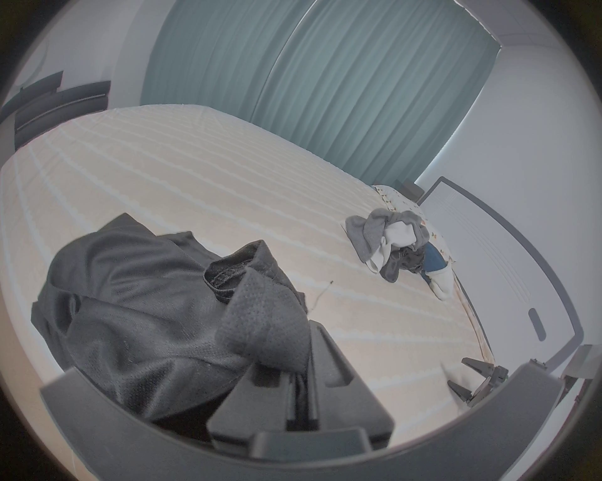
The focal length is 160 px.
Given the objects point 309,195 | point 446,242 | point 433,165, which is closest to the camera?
point 309,195

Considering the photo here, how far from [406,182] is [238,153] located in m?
1.611

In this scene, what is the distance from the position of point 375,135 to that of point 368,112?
8.48 inches

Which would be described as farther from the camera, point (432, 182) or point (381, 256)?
point (432, 182)

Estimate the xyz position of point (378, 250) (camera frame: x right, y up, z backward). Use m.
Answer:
(0.192, -0.025, -0.376)

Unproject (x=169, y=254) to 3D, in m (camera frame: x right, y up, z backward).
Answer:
(-0.141, -0.014, -0.145)

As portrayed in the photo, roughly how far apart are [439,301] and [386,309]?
349 millimetres

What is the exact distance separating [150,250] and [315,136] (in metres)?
1.545

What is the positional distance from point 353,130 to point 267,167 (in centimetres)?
119.3

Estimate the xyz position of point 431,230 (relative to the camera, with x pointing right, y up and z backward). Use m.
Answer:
(0.724, 0.053, -0.749)

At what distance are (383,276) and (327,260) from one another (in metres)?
0.167

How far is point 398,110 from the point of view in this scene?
104.8 cm

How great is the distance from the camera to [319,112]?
3.880ft

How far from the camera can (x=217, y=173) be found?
346mm

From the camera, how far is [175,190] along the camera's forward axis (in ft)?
0.816

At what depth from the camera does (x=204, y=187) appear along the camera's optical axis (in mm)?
294

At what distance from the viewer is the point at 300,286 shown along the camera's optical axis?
0.799 ft

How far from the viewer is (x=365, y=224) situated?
0.437 m

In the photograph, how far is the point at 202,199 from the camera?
0.879ft

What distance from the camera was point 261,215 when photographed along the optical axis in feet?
1.037

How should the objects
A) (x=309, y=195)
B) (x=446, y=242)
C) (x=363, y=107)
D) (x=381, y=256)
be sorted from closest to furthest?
(x=381, y=256) < (x=309, y=195) < (x=446, y=242) < (x=363, y=107)

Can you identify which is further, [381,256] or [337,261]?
[381,256]
